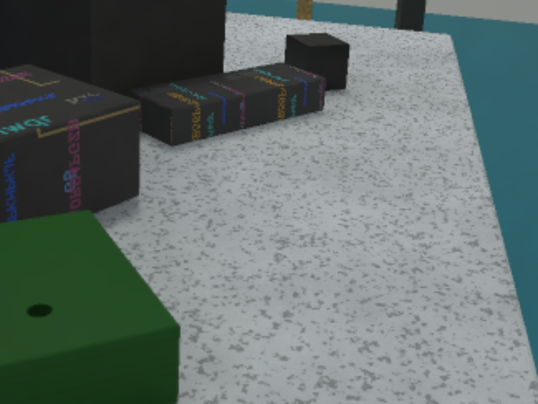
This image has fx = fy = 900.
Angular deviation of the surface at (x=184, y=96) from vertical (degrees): 90
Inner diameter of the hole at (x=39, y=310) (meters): 0.007
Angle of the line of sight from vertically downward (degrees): 66
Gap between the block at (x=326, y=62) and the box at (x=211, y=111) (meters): 0.014
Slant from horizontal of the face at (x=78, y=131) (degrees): 90
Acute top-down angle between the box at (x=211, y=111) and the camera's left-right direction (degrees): 42
